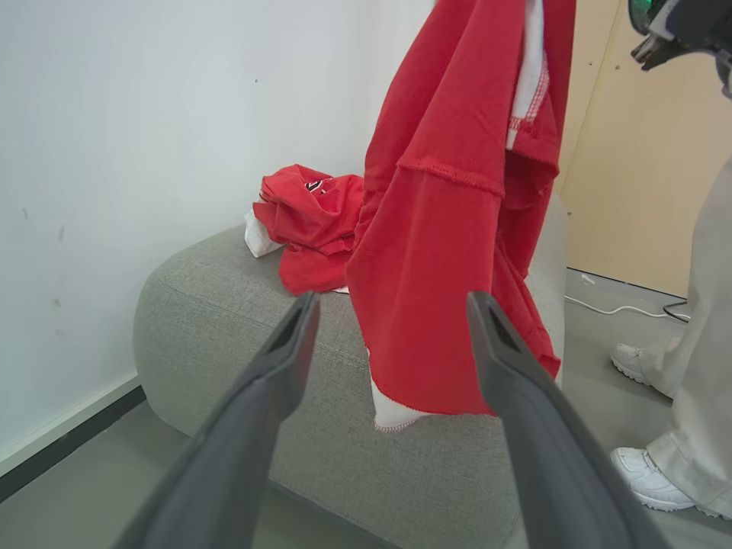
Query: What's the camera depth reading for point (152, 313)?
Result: 48.3cm
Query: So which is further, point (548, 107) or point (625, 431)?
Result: point (625, 431)
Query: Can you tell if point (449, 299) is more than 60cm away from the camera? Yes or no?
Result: no
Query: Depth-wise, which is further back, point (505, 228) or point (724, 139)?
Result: point (724, 139)
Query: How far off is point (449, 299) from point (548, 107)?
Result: 13.0cm
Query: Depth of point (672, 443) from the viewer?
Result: 56.1cm
